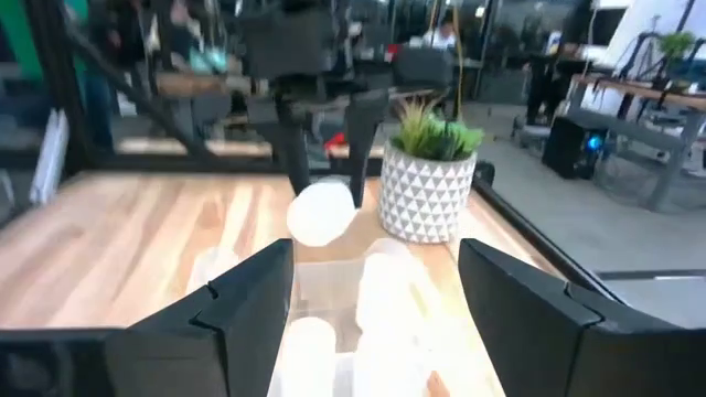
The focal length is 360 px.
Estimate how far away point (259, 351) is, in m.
0.077
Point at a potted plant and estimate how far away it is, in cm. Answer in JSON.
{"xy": [430, 152], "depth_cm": 47.8}
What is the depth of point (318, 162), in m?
0.699
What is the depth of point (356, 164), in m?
0.263
